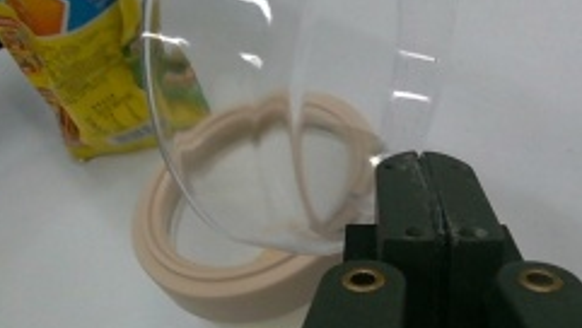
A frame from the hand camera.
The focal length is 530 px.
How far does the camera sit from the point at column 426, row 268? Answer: 78 mm
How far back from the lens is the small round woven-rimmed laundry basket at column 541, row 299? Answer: not in frame
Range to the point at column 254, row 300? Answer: 144 mm
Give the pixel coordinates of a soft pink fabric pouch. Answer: not in view
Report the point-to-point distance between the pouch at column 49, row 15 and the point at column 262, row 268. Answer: 200 mm
